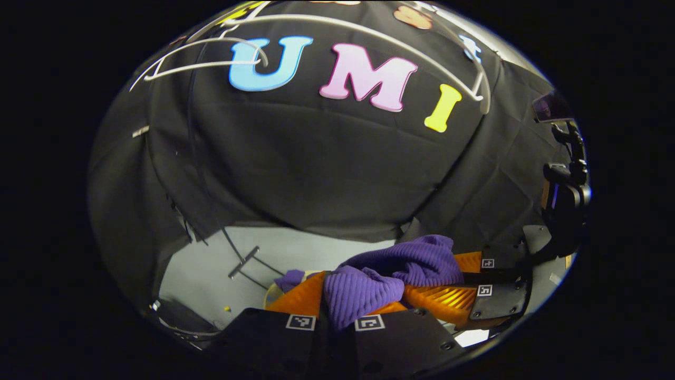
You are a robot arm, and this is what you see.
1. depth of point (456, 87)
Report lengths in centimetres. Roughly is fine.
47
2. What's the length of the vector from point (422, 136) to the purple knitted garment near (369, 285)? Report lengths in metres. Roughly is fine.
0.77
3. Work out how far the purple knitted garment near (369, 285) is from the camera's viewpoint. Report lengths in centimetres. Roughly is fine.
10
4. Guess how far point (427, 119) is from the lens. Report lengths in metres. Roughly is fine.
0.60
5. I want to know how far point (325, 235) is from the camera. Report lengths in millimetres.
1119
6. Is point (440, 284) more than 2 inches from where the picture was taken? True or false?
True.
